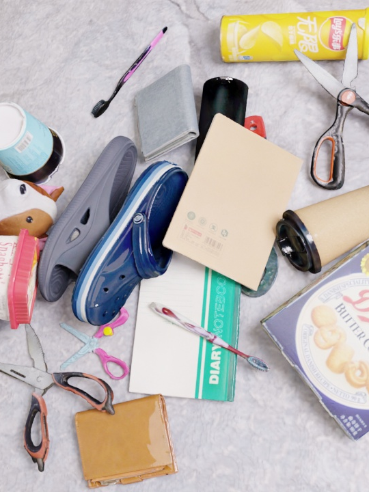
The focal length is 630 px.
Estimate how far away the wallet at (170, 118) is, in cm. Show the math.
Edges: (187, 65), (144, 161)
Actual span across the view ≈ 15.9 cm
Span in the image = √((187 − 144)² + (161 − 65)²) = 105 px
Depth = focal length × actual span / span in the image = 630 × 15.9 / 105 = 95.4 cm
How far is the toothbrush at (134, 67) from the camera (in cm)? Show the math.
Edges: (167, 28), (93, 116)
Actual span across the view ≈ 18.7 cm
Span in the image = √((167 − 93)² + (116 − 28)²) = 115 px
Depth = focal length × actual span / span in the image = 630 × 18.7 / 115 = 102.4 cm
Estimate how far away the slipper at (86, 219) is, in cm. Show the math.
Edges: (134, 142), (39, 291)
Actual span across the view ≈ 25.6 cm
Span in the image = √((134 − 39)² + (291 − 142)²) = 177 px
Depth = focal length × actual span / span in the image = 630 × 25.6 / 177 = 91.1 cm
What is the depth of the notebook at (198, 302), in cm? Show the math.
Edges: (176, 253), (177, 397)
Actual span across the view ≈ 20.2 cm
Span in the image = √((177 − 176)² + (397 − 253)²) = 144 px
Depth = focal length × actual span / span in the image = 630 × 20.2 / 144 = 88.4 cm
